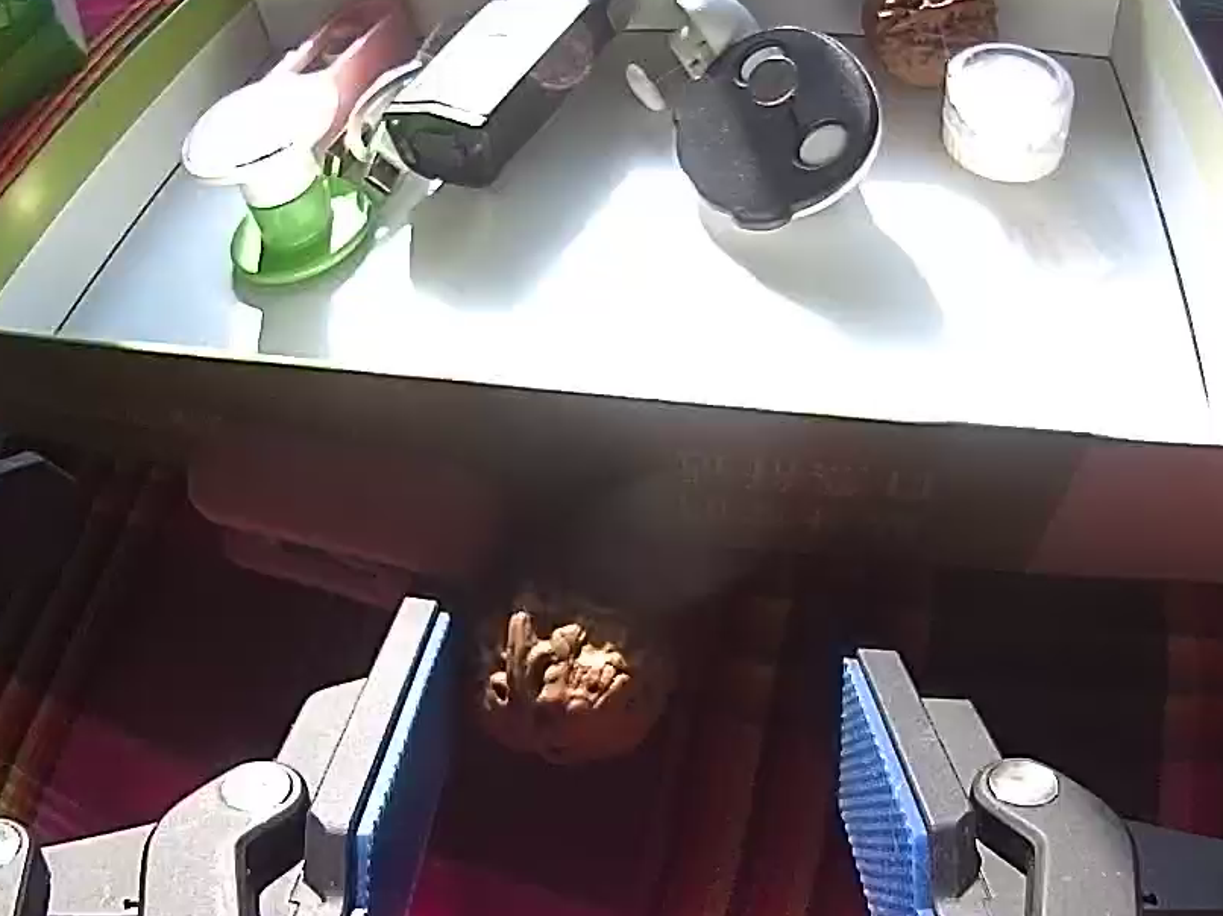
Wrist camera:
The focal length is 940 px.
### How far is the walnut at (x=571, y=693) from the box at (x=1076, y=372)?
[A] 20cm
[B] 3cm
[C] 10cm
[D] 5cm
C

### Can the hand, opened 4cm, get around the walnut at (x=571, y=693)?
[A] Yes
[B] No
A

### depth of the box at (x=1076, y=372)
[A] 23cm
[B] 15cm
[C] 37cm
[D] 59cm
B

